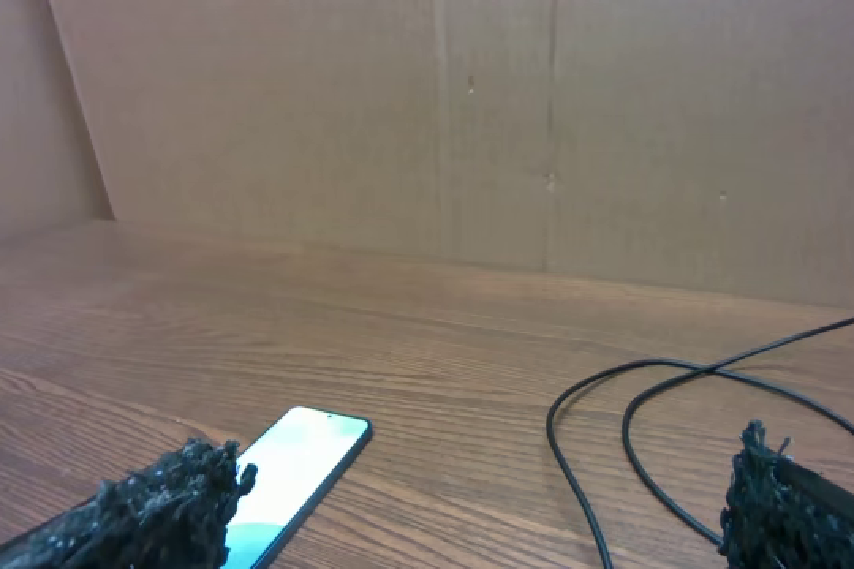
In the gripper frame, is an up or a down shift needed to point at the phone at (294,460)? down
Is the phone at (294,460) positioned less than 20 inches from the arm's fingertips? yes
